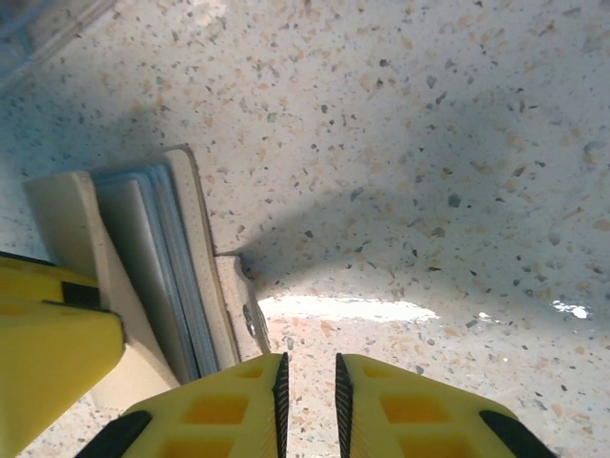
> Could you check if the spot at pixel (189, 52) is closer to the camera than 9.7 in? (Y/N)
Y
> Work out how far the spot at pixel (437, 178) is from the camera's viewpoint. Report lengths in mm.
108 mm
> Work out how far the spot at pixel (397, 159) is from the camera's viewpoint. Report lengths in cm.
11.0 cm
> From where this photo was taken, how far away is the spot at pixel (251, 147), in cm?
12.6 cm
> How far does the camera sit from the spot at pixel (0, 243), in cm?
18.6 cm
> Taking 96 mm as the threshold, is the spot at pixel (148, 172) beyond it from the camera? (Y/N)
Y
